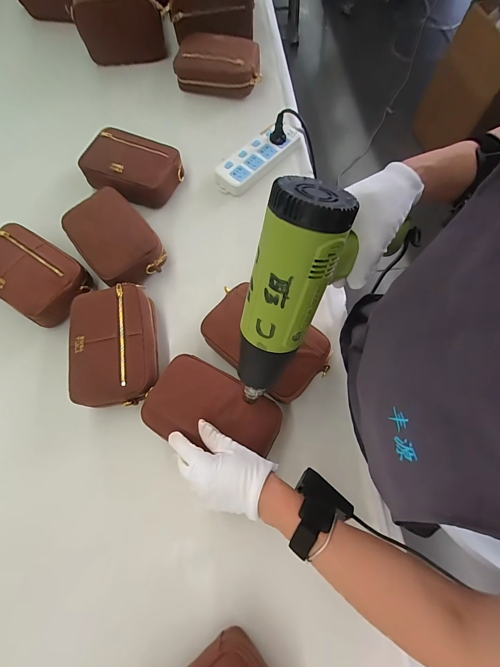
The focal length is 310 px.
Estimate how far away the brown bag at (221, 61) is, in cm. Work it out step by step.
Edges: (173, 65), (260, 65)
Physical size ≈ 20.1 cm
Apparent size = 260 - 173 = 87 px
Depth = focal length × physical size / apparent size = 310 × 20.1 / 87 = 71.6 cm
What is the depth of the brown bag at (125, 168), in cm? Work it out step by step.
Edges: (83, 152), (180, 183)
Physical size ≈ 20.8 cm
Apparent size = √((180 - 83)² + (183 - 152)²) = 102 px
Depth = focal length × physical size / apparent size = 310 × 20.8 / 102 = 63.2 cm
